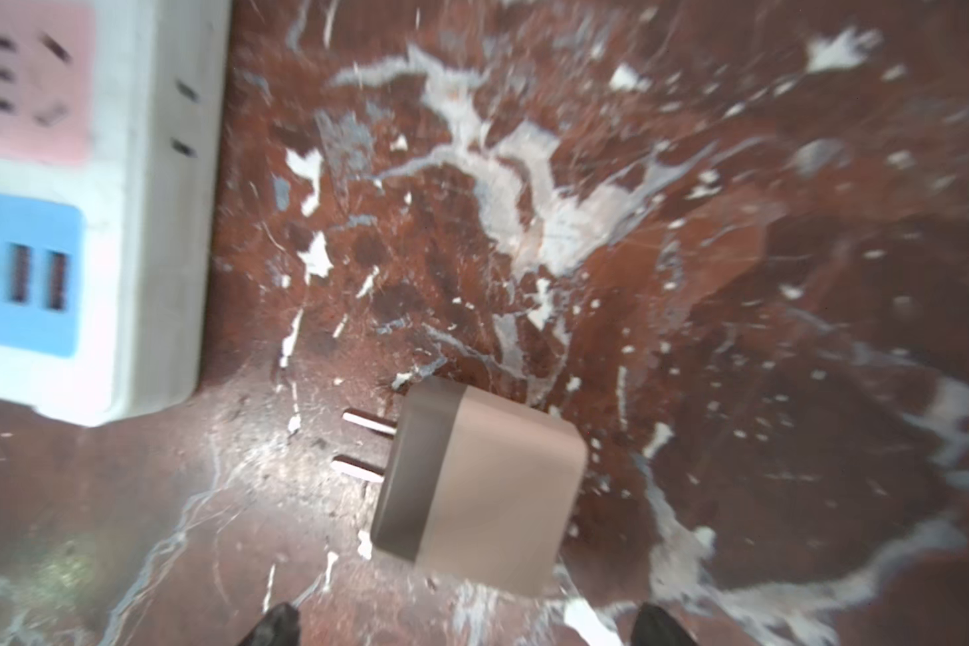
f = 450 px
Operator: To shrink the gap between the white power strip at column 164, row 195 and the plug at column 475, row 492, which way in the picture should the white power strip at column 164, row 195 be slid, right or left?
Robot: Right
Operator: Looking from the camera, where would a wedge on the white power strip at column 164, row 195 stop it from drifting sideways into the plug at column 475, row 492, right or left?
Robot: Right
